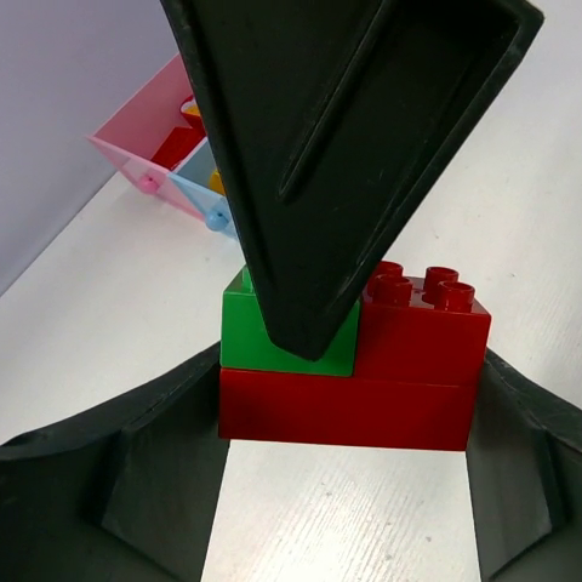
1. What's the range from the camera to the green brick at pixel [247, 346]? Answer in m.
0.11 meters
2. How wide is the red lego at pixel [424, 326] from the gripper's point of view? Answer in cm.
3 centimeters
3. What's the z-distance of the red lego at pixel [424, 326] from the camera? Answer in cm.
11 centimeters
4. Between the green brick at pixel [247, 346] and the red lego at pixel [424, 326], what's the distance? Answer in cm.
4 centimeters
